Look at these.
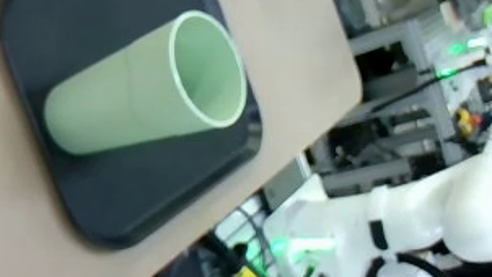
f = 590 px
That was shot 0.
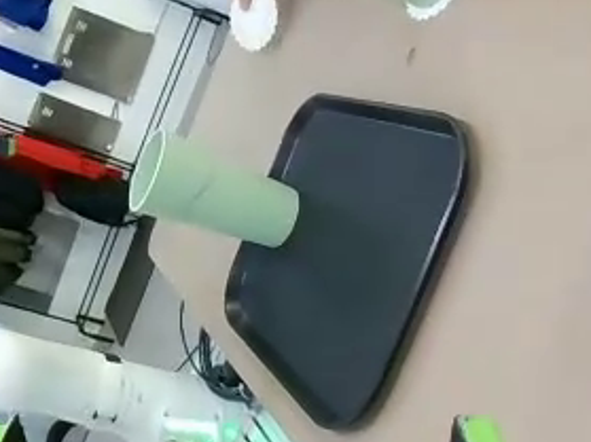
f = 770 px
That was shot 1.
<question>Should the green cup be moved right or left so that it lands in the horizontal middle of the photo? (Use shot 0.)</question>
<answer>Right</answer>
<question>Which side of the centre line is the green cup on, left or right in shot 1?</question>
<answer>Left</answer>
